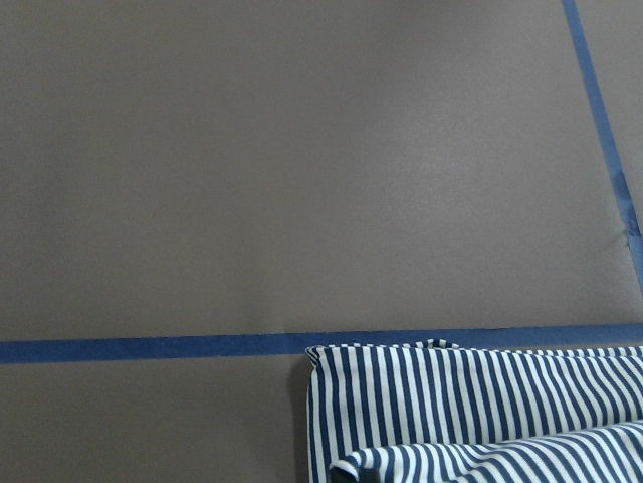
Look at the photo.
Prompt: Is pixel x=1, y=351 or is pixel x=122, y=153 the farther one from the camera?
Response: pixel x=122, y=153

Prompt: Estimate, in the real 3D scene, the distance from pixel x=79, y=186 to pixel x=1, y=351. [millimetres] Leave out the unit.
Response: 85

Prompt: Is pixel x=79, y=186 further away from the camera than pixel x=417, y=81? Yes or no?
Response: no

